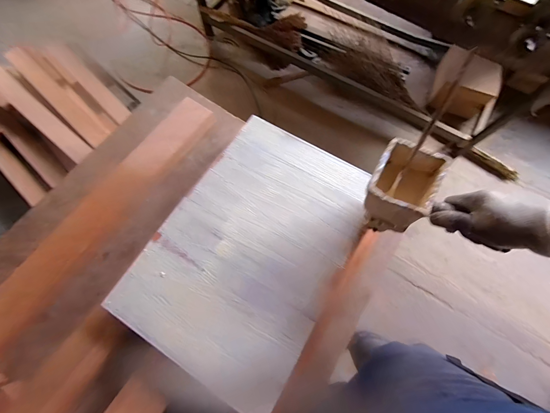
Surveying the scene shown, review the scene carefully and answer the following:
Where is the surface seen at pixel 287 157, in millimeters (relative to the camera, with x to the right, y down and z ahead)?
(30, -115, 593)

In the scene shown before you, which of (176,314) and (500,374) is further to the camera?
(500,374)

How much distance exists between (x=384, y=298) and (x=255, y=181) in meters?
1.064

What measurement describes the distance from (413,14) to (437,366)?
4.037 ft

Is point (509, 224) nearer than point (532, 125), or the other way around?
point (509, 224)

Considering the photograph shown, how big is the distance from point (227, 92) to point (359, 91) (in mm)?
871

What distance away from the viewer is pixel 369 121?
1642 millimetres

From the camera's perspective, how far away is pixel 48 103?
1.229m

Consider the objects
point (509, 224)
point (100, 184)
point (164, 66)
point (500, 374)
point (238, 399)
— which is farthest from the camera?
point (164, 66)

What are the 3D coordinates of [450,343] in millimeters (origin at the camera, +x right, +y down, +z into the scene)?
(874, 682, 1249)

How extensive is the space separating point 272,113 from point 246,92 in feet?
0.719

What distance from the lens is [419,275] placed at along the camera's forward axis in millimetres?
1320

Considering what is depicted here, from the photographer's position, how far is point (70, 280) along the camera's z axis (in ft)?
1.936

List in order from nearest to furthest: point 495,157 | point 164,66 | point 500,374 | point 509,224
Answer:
point 509,224, point 500,374, point 495,157, point 164,66

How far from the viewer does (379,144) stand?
66.99 inches

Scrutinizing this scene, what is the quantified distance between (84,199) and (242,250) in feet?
1.384

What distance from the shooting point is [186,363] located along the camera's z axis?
470 mm

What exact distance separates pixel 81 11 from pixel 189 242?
2.196 m

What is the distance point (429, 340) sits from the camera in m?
1.248

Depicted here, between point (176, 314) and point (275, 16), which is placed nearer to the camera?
point (176, 314)

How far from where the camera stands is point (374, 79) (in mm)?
1606

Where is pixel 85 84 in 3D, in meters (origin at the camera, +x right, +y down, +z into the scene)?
(-1.063, -0.683, 1.411)

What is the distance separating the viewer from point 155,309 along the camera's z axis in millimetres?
489
